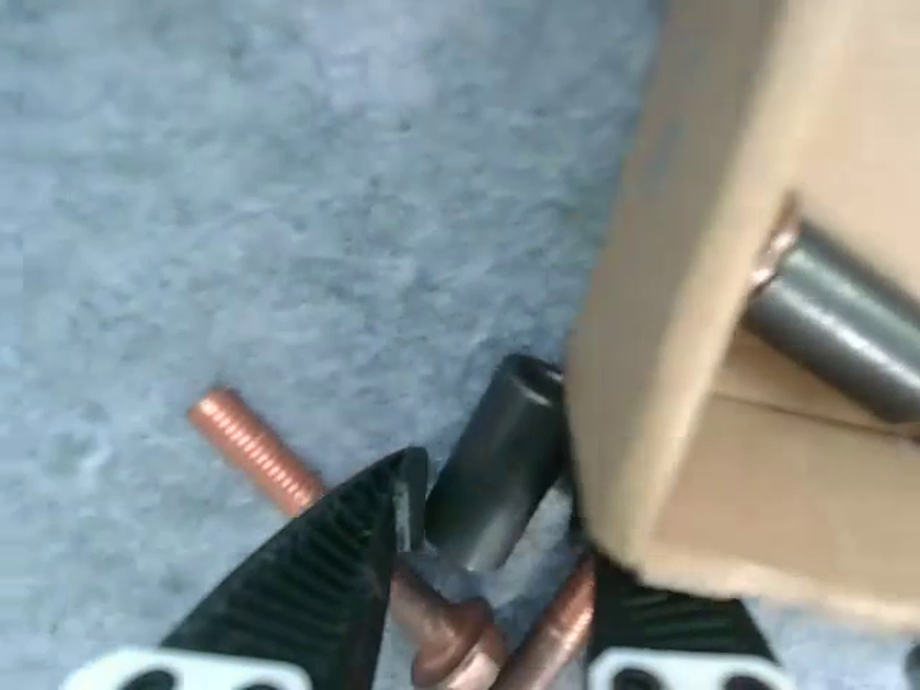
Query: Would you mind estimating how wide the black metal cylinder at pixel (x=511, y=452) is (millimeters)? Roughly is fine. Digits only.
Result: 17
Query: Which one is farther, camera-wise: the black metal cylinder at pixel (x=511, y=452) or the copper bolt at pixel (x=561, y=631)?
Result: copper bolt
